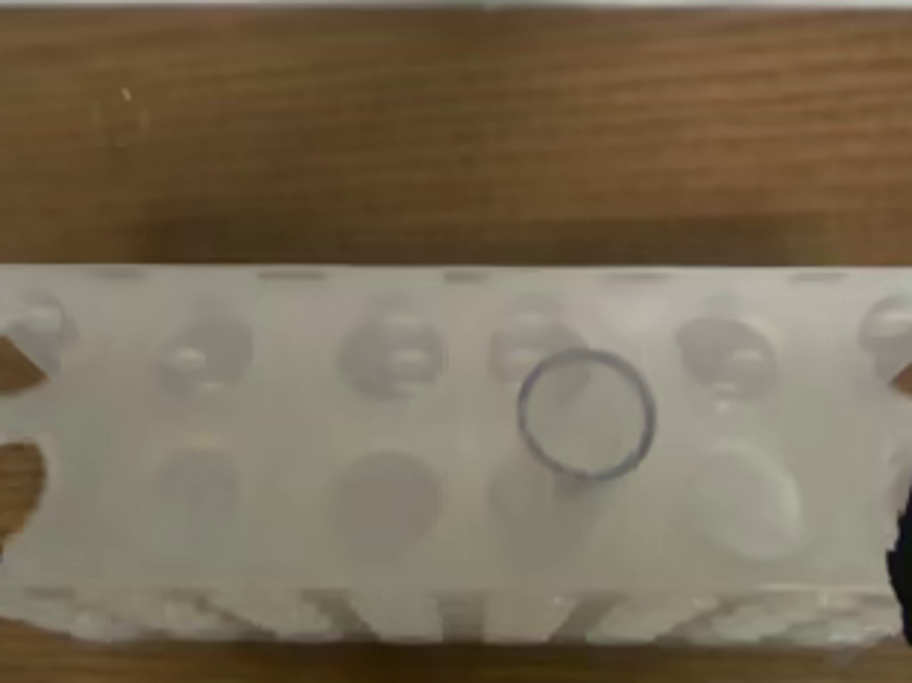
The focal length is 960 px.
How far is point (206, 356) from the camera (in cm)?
16.3
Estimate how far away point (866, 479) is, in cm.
15.4
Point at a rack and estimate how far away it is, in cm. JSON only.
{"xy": [277, 488], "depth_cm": 15.5}
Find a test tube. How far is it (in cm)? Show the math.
Pixel: (585, 417)
Endpoints: (508, 531), (621, 362)
Size in pixels = sqrt((621 - 508)**2 + (531 - 362)**2) = 203 px
Real size ~ 3.3 cm
Distance = focal length * real size / size in pixels = 960 * 3.3 / 203 = 15.6 cm
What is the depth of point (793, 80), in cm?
30.1
